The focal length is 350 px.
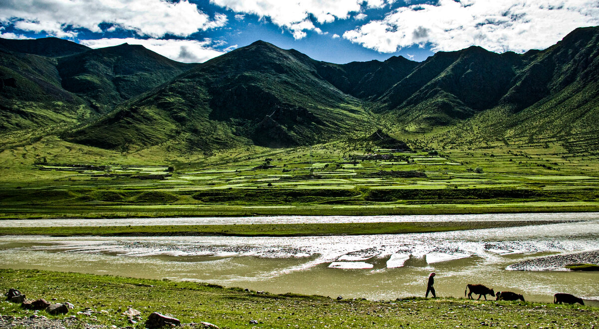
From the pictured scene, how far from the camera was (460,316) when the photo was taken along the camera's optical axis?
2092 cm

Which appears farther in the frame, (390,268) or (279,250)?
(279,250)

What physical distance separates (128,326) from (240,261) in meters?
25.8

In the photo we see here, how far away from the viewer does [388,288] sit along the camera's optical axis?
30328mm

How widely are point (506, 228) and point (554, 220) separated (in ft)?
48.2

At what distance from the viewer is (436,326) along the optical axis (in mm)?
18969

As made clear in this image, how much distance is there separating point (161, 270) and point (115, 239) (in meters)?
25.5

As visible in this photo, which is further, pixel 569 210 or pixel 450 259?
pixel 569 210

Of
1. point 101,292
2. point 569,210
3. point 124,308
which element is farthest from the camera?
point 569,210

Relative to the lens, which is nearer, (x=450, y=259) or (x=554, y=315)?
(x=554, y=315)

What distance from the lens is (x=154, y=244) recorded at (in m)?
52.8

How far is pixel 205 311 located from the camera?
2125 centimetres

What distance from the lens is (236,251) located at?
154 feet

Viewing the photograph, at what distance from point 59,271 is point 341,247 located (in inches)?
1292

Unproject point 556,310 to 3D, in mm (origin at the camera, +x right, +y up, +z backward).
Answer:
(16314, -9256, -21938)

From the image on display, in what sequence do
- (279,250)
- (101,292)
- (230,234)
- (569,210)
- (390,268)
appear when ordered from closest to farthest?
(101,292)
(390,268)
(279,250)
(230,234)
(569,210)

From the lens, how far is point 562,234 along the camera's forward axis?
174 feet

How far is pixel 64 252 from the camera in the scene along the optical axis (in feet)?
156

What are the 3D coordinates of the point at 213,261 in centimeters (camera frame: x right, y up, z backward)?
(-1027, -1170, -4150)

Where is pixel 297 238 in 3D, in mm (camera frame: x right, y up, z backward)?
(-283, -11942, -56125)

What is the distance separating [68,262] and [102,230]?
2544 centimetres

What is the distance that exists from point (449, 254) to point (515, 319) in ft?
76.1

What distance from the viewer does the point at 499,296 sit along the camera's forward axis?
26.1m
